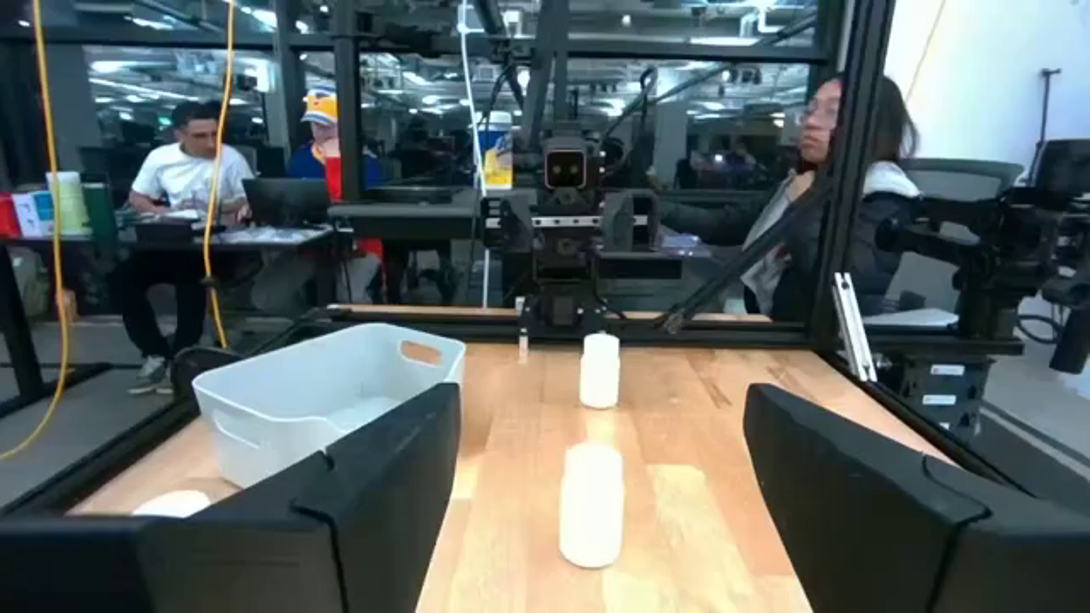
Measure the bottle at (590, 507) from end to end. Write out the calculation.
Actual size ≈ 7.8 cm
Opposite edges: (590, 443), (590, 567)
Apparent size = 567 - 443 = 124 px
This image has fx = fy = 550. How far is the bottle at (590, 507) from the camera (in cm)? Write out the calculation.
Distance = focal length * actual size / apparent size = 550 * 7.8 / 124 = 34.6 cm
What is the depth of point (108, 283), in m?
2.145
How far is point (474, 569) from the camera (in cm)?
34.8
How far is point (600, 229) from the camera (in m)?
0.585
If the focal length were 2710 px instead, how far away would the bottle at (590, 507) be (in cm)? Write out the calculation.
Distance = focal length * actual size / apparent size = 2710 * 7.8 / 124 = 170.5 cm
